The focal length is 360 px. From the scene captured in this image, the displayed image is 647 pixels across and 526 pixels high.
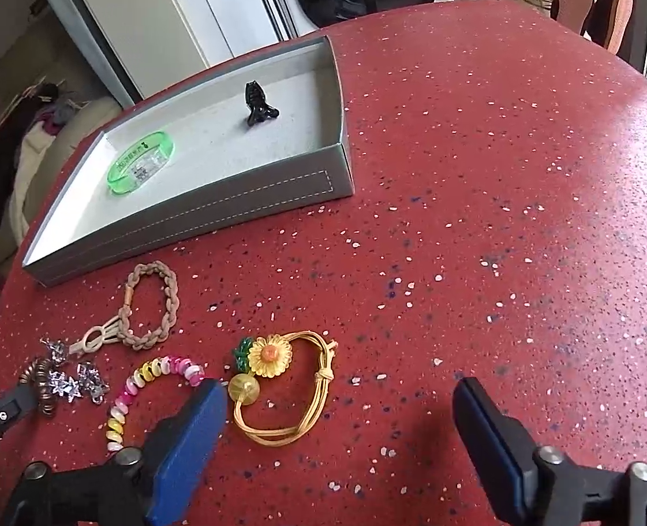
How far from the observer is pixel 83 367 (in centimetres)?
17.9

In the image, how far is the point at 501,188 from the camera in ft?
0.565

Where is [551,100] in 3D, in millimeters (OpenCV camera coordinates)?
(170, -128, 209)

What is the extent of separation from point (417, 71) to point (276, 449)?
302 mm

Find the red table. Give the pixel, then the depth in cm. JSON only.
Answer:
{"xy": [521, 185], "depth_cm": 17.0}

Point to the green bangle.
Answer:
[141, 167]

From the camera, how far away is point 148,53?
2.847 feet

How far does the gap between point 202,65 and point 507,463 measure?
1.170 meters

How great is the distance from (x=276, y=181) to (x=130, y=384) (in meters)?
0.133

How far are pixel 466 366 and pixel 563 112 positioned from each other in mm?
204

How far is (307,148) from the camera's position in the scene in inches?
9.29

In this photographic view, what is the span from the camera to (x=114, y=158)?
35.9 centimetres

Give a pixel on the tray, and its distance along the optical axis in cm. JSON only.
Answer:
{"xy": [209, 213], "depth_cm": 20.1}

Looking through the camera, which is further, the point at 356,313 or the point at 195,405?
the point at 356,313

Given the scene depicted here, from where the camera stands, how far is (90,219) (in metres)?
0.288

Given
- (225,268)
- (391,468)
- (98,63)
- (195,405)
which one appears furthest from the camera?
(98,63)

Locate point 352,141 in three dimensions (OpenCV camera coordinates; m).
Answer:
(0.019, -0.083, 0.231)

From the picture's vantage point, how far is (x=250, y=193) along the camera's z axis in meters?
0.191

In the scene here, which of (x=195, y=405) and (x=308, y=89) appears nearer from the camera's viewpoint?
(x=195, y=405)

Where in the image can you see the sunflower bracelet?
(284, 388)

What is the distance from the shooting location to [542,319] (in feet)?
0.414
